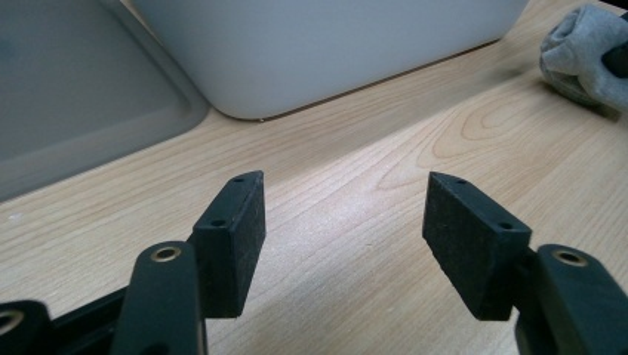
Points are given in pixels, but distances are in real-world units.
pixel (x=237, y=195) to pixel (x=421, y=56) straight line: 19.9 cm.
pixel (x=373, y=27) to pixel (x=258, y=117) straight line: 8.3 cm.
pixel (x=492, y=206) to pixel (x=627, y=256) straight line: 12.8 cm.
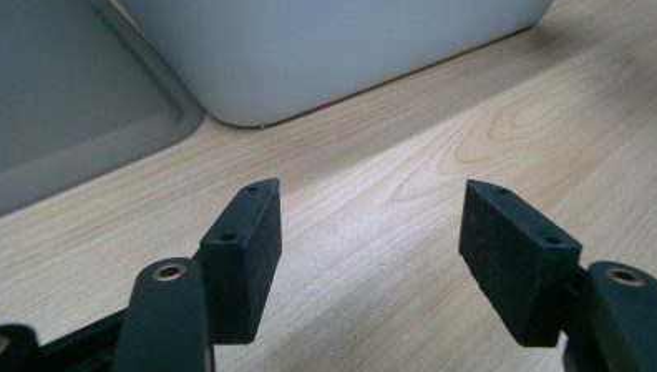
pixel (x=218, y=45) to pixel (x=335, y=173) straight line: 7.4 cm.
pixel (x=302, y=35) to pixel (x=422, y=238) straight line: 10.1 cm.
pixel (x=234, y=356) to pixel (x=495, y=158) straight line: 15.0 cm.
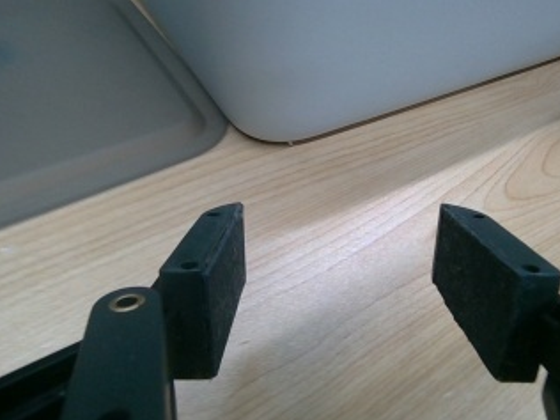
pixel (x=459, y=280) to pixel (x=133, y=167) straight line: 13.6 cm.
pixel (x=449, y=257) to pixel (x=350, y=263) straight line: 5.2 cm.
pixel (x=130, y=142) to pixel (x=160, y=303) straight line: 12.7 cm.
